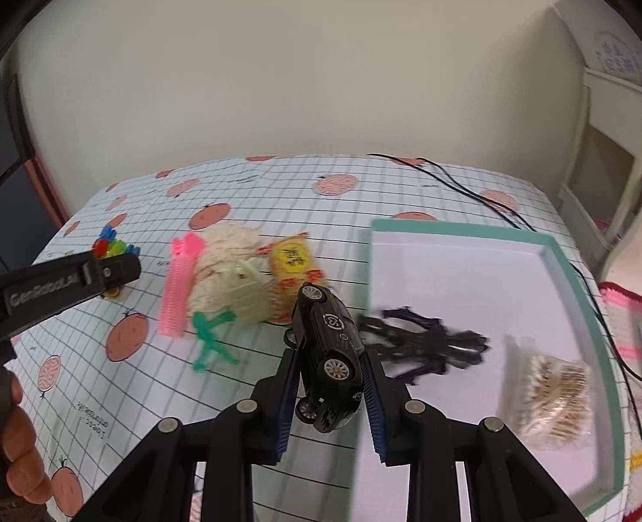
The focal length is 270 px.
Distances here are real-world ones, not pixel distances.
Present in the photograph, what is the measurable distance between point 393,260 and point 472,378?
0.455 ft

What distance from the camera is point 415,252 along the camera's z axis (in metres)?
0.27

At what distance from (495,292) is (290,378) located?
0.730 ft

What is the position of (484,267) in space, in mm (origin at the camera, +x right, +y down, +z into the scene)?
(171, 3, 242)

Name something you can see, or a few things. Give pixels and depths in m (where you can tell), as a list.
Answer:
- black toy car (330,353): 0.097 m
- black cable (460,186)
- block toy (110,246): 0.134 m
- yellow snack packet (292,262): 0.241 m
- teal-rimmed tray (579,292)
- white toy basket (246,297): 0.205 m

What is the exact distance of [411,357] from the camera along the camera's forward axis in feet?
0.52

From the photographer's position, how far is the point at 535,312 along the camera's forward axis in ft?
0.64

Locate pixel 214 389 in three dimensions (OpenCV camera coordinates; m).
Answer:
(-0.088, 0.102, 0.186)

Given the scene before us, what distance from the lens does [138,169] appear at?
2.231ft

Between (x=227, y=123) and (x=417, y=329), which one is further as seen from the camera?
(x=227, y=123)

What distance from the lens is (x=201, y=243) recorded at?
0.26 m

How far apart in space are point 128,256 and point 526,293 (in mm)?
343

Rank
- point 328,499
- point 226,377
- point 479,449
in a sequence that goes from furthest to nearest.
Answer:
1. point 226,377
2. point 328,499
3. point 479,449

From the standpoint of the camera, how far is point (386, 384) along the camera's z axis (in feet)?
0.29

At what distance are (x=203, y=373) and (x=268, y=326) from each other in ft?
0.23

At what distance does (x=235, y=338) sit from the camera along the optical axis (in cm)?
22.0

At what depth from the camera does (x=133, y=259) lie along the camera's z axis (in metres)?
0.14

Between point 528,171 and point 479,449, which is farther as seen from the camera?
point 528,171
